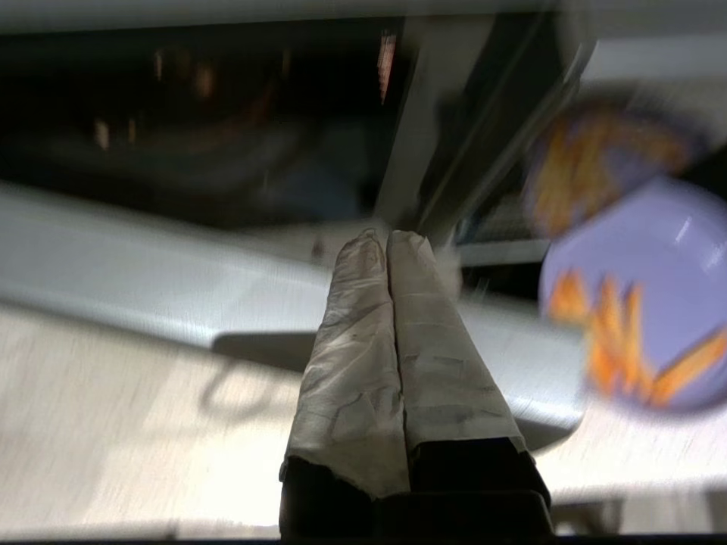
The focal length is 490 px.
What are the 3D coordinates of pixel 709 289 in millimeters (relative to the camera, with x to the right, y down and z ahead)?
(301, 15, 444)

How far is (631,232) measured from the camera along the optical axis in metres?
0.448

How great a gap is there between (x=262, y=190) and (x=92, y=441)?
247mm

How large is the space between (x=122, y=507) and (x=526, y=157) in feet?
1.275

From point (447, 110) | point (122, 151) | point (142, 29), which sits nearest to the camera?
point (142, 29)

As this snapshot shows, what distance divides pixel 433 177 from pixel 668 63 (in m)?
0.134

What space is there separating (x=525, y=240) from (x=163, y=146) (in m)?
0.299

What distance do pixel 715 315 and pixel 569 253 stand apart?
135mm

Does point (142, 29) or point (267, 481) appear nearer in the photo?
point (142, 29)

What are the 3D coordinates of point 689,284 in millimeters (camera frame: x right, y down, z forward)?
(286, 11, 446)

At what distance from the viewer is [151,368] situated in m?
0.403

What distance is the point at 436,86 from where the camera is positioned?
211 mm

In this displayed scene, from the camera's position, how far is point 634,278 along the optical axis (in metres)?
0.444

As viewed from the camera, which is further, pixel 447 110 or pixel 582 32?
pixel 447 110

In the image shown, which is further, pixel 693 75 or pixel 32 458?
pixel 32 458

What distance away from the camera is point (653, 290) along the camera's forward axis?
444 millimetres

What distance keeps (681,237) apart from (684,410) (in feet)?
0.493

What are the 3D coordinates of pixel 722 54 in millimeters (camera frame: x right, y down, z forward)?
(124, -75, 178)

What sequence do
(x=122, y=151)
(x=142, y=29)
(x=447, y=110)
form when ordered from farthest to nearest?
1. (x=122, y=151)
2. (x=447, y=110)
3. (x=142, y=29)

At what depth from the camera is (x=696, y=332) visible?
0.437 meters

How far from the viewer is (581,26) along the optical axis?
0.568 feet

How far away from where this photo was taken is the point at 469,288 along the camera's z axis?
1.434ft

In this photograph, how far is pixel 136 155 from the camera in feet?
1.242
